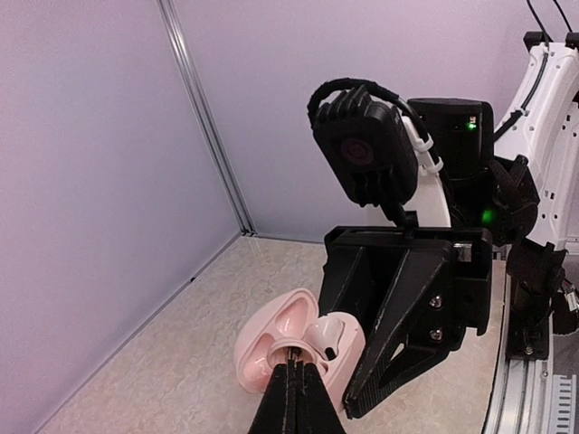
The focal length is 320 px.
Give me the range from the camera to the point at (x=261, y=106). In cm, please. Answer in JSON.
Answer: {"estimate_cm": 74.1}
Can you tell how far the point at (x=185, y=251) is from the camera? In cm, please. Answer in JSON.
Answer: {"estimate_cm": 82.1}
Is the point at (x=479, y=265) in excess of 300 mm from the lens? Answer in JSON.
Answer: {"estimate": false}
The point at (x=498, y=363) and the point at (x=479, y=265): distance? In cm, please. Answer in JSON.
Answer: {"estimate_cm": 35.9}
